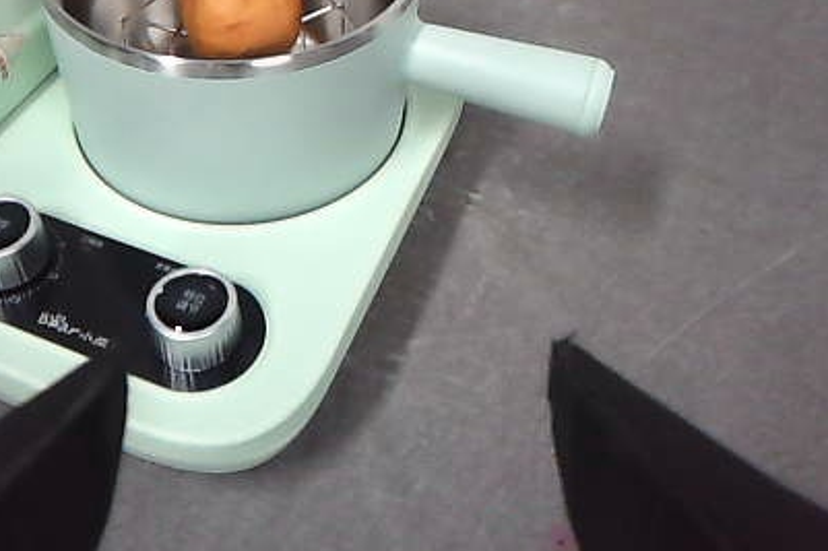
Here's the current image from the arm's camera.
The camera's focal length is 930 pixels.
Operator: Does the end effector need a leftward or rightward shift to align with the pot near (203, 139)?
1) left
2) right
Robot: 1)
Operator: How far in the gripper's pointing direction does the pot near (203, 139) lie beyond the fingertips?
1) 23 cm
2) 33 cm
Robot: 1)
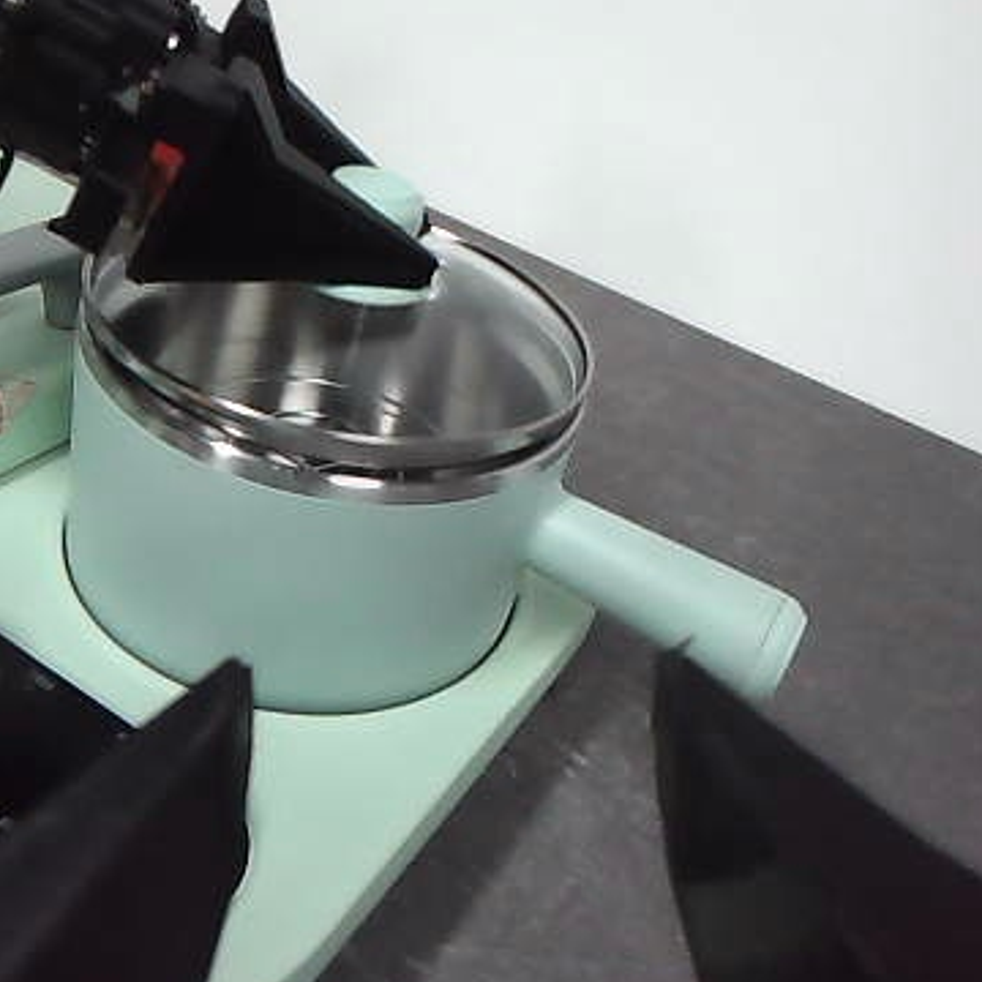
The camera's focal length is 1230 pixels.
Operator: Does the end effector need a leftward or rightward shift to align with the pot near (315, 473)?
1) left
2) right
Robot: 1)
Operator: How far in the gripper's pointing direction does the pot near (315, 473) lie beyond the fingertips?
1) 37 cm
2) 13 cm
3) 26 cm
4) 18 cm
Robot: 4)
